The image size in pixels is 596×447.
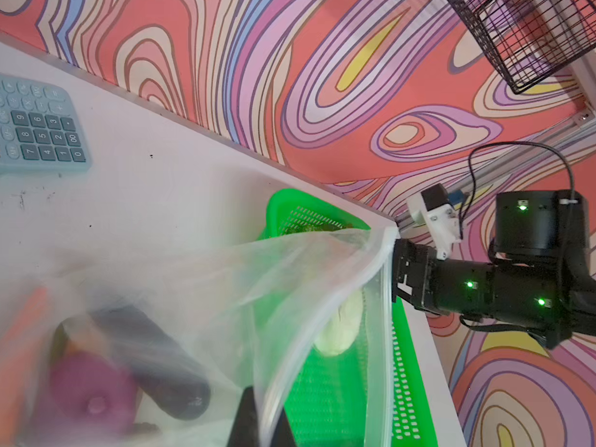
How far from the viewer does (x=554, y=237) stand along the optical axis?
0.339m

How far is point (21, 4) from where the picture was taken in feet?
1.248

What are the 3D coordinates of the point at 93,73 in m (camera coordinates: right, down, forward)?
(-0.322, -0.220, 0.471)

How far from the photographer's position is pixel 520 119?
730 millimetres

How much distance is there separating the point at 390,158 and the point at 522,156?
11.55 inches

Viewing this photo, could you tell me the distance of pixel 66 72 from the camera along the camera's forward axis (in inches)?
16.60

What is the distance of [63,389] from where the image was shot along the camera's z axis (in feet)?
0.794

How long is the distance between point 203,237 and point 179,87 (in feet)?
0.806

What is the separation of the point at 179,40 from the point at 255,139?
22.3cm

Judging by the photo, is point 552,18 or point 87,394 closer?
point 87,394

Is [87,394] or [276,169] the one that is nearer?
[87,394]

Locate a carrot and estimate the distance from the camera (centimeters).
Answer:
(3, 390), 22.7 centimeters

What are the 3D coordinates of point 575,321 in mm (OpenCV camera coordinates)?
(238, 80, 316)

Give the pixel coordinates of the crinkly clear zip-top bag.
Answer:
(193, 290)

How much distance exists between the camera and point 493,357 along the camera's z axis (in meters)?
0.740

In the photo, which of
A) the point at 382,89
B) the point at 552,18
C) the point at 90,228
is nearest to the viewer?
the point at 90,228

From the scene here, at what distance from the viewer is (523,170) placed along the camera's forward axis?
0.791m

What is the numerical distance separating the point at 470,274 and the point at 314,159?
417 mm

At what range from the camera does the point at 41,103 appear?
1.170ft
